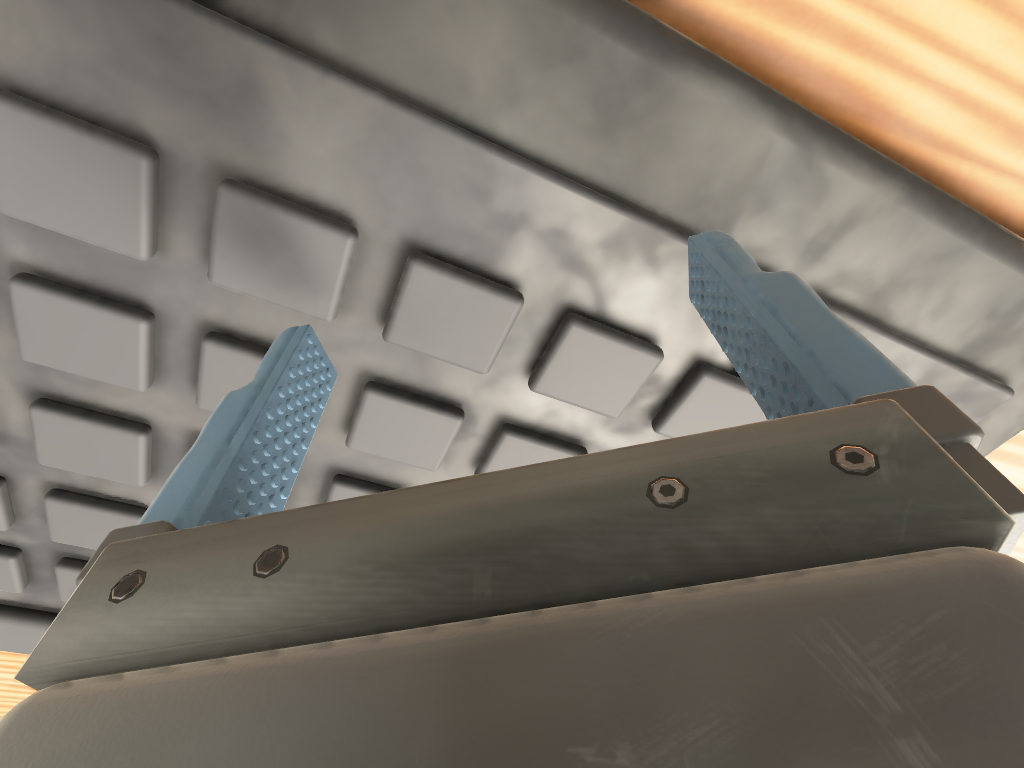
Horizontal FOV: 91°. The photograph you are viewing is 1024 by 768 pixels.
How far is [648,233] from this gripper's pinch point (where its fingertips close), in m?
0.06

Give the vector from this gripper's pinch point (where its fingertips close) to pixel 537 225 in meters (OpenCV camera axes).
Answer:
(0.012, -0.031, 0.018)

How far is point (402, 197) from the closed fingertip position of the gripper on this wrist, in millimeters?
50

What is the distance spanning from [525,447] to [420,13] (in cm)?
15.6

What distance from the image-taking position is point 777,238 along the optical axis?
0.592ft

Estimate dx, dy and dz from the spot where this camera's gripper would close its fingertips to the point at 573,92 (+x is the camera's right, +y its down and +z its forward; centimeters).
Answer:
(2.2, -6.5, 0.0)

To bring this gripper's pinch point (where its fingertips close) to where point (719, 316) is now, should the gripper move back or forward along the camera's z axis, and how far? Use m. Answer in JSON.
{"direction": "back", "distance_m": 0.028}

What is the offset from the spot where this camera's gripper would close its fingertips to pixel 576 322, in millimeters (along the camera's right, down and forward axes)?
(27, 0, 33)

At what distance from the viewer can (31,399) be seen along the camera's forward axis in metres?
0.21

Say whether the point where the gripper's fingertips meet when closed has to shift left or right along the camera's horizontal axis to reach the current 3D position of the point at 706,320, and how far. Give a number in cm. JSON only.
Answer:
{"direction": "right", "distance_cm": 5.6}

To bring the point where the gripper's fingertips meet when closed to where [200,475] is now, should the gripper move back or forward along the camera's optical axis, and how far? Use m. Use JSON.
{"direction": "back", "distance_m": 0.048}

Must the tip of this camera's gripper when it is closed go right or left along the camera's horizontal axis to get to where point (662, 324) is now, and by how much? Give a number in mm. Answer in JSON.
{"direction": "right", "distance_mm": 61}

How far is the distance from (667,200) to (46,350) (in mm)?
227

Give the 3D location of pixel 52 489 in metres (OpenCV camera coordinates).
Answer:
(-0.214, 0.049, 0.237)

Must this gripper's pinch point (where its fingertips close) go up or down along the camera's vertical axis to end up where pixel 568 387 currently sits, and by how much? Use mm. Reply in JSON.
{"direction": "down", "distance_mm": 23}

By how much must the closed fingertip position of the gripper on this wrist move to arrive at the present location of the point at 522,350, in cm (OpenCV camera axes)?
(0.8, 0.9, 4.8)

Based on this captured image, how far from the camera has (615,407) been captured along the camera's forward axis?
0.21 m

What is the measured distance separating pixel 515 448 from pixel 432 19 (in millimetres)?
154

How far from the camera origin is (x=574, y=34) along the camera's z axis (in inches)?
5.59

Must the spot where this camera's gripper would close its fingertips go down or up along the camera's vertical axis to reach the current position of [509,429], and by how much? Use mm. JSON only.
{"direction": "down", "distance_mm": 41}
